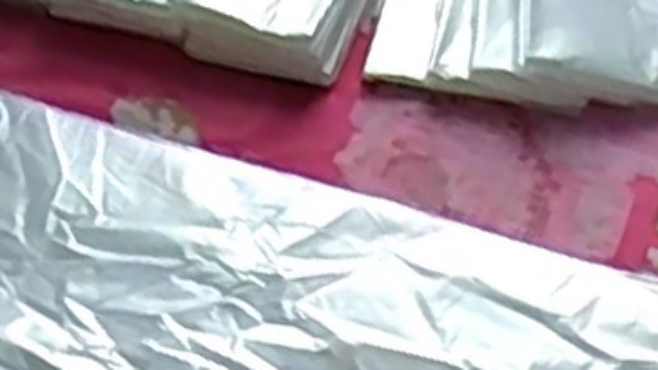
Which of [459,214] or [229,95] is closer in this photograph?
[459,214]

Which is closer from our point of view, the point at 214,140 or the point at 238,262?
the point at 238,262

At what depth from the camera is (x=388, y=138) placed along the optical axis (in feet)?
1.59

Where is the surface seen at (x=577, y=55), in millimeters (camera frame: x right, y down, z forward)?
(94, -49, 473)

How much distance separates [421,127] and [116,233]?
12.3cm

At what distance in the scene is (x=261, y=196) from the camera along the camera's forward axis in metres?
0.47

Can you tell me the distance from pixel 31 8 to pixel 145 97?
0.249ft

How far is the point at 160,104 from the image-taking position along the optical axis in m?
0.50

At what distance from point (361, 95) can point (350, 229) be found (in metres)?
0.07

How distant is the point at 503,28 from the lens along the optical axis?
19.12 inches

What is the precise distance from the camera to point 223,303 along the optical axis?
442 millimetres

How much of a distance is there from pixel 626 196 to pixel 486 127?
0.06 m

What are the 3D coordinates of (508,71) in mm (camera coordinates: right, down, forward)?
(69, -43, 479)

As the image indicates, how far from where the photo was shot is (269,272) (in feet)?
1.46

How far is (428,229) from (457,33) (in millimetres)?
86

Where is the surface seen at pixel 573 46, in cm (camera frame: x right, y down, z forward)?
(9.3, -5.3, 47.5)

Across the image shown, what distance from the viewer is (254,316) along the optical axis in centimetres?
43.8

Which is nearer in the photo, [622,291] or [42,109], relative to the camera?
[622,291]

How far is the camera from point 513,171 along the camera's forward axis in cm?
47.0

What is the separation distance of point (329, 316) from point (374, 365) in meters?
0.03

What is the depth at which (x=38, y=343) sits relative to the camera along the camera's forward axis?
1.432 ft
